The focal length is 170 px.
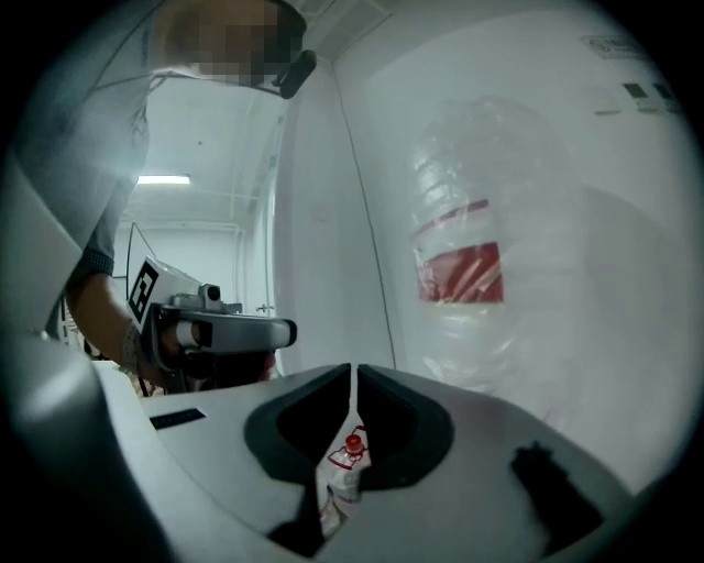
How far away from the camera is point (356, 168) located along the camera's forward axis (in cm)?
65.1

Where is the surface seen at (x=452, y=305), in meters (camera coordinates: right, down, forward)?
(0.114, 0.029, 0.175)

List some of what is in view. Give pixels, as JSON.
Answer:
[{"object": "bottle", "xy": [345, 477]}]

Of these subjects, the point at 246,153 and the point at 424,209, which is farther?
the point at 246,153

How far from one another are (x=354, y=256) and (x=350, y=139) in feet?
2.04

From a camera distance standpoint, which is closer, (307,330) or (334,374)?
(334,374)

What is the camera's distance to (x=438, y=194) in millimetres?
186

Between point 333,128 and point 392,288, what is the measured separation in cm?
104.9

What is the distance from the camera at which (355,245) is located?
66.1 centimetres

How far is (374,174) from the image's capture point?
57.6 centimetres

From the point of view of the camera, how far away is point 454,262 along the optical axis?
0.17m

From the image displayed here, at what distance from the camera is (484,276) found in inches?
5.54

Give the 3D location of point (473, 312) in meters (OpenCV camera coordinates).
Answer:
(0.126, 0.035, 0.151)

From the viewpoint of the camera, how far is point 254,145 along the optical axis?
1980 millimetres

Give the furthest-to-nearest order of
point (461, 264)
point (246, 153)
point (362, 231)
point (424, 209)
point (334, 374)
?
point (246, 153) > point (362, 231) > point (424, 209) > point (461, 264) > point (334, 374)

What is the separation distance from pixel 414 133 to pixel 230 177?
136.83 inches

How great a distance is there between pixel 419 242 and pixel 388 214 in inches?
13.38

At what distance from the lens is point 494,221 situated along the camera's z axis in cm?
13.1
